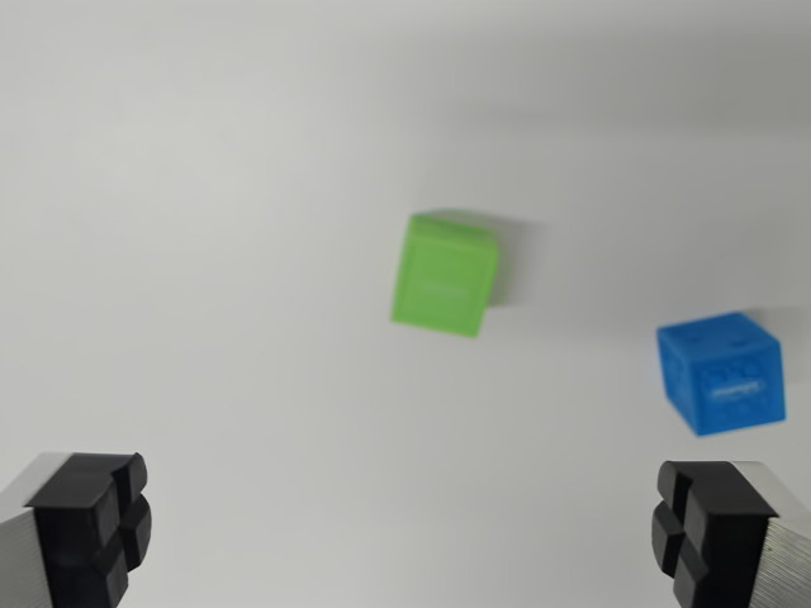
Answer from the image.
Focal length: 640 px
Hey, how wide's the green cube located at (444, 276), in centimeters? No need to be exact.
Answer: 6 centimeters
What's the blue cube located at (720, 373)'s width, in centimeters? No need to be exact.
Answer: 7 centimeters
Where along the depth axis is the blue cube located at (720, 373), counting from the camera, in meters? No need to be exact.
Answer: 0.38 meters
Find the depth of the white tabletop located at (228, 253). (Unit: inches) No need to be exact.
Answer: 17 inches
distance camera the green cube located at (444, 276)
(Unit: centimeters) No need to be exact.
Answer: 37 centimeters
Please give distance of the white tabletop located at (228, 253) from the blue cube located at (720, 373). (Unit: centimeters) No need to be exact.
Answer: 32 centimeters
